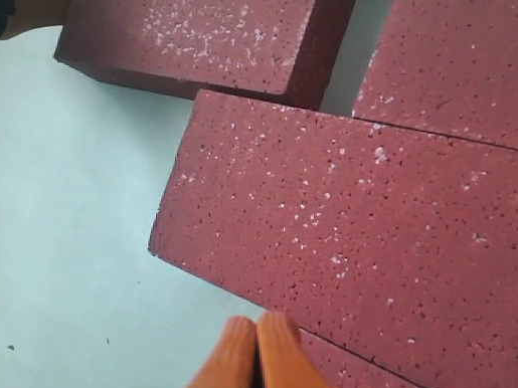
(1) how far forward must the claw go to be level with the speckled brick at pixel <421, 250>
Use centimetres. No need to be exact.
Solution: 12 centimeters.
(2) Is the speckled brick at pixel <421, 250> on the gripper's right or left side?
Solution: Right.
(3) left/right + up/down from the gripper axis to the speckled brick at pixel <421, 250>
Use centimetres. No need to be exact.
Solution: Right: 8 centimeters / down: 3 centimeters.
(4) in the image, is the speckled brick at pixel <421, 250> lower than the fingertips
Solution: No.
